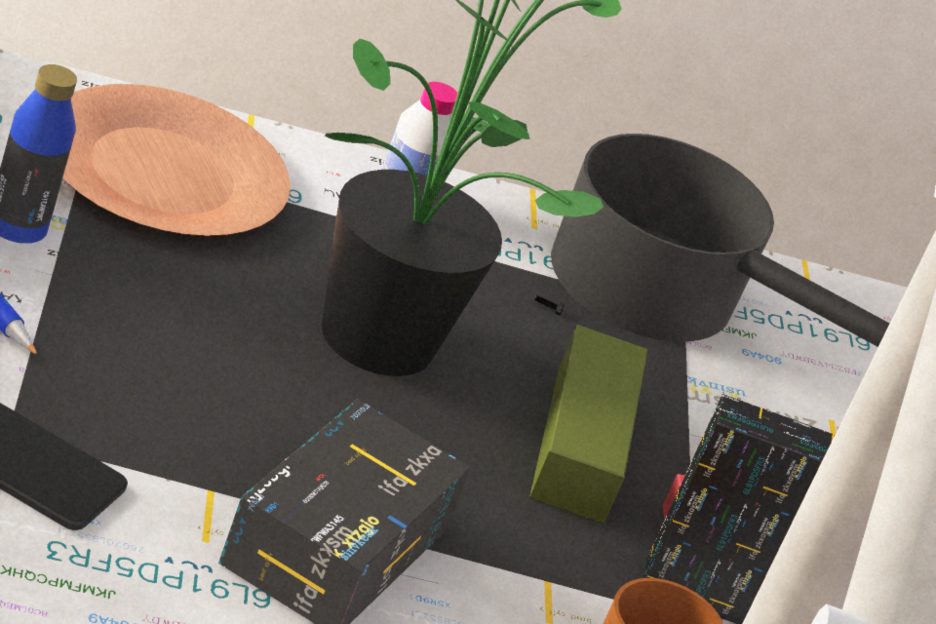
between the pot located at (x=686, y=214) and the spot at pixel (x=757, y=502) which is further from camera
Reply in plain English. The pot located at (x=686, y=214).
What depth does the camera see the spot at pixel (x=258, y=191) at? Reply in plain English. The spot at pixel (x=258, y=191) sits about 2.45 m away.
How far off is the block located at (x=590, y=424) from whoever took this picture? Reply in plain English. It's roughly 2.26 m from the lens.
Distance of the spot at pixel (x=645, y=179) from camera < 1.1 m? No.
